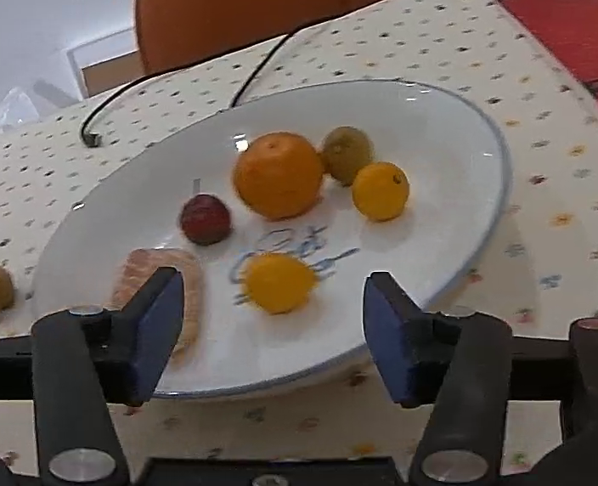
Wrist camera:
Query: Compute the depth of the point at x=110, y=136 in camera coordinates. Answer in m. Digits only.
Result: 0.479
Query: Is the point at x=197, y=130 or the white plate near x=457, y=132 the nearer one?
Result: white plate near x=457, y=132
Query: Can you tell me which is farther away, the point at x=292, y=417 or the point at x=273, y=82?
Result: point at x=273, y=82
